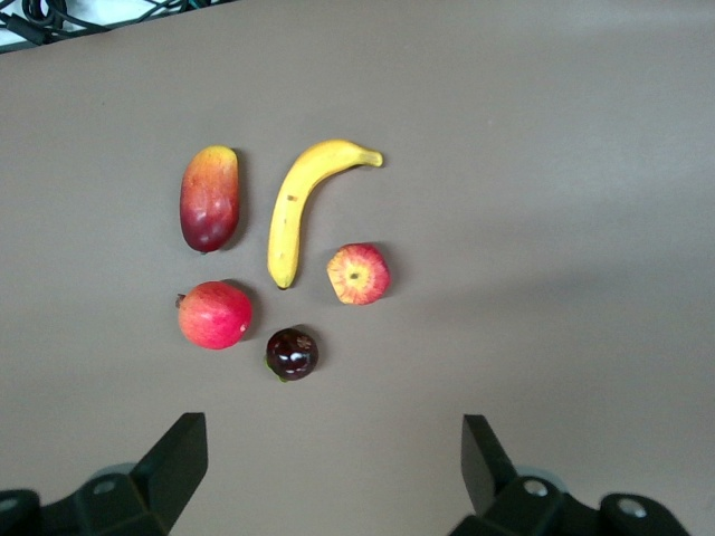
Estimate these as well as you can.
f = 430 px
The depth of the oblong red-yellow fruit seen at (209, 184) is 47.1 centimeters.
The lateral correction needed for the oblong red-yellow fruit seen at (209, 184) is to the left.
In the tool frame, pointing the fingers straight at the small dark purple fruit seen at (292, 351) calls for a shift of 6.7 centimeters left and 5.3 centimeters down.
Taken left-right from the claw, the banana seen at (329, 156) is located 2.6 centimeters left.
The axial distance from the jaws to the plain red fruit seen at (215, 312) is 30.8 centimeters.
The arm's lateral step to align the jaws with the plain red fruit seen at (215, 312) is 15.0 centimeters left.
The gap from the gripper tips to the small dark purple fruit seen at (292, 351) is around 32.9 centimeters.
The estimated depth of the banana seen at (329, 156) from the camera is 47.6 centimeters.
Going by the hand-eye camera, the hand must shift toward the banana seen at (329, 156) up.
